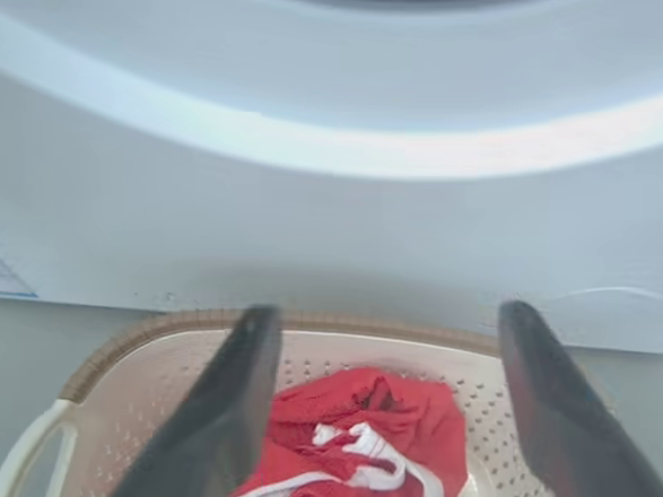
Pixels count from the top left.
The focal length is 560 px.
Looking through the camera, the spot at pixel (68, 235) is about 367 millimeters away.
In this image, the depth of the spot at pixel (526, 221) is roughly 293 millimeters.
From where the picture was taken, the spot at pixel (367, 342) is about 328 millimeters away.
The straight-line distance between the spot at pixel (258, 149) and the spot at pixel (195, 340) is 126 millimeters.
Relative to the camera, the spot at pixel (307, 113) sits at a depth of 273 millimeters.
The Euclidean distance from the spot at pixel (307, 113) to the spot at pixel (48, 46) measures 114 millimeters.
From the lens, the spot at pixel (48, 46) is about 258 millimeters away.
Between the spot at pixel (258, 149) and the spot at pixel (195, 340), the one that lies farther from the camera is the spot at pixel (195, 340).
